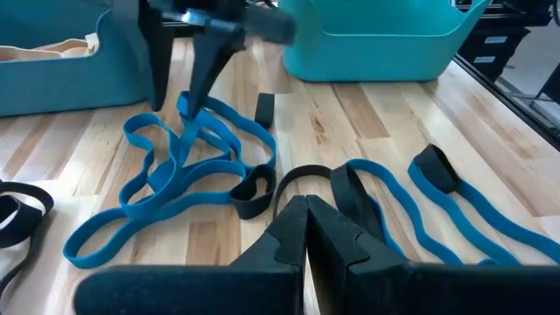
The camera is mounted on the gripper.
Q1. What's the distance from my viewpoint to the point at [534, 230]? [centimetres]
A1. Depth: 24.5 cm.

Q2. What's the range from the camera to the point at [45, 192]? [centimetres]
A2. The camera is 24.7 cm from the point at [45, 192].

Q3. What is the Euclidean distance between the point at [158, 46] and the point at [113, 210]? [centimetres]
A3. 14.4 cm

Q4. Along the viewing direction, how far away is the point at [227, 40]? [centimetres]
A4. 21.3 cm from the camera.

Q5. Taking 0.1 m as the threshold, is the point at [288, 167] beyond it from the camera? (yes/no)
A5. Yes

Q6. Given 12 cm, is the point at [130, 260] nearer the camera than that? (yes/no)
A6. No

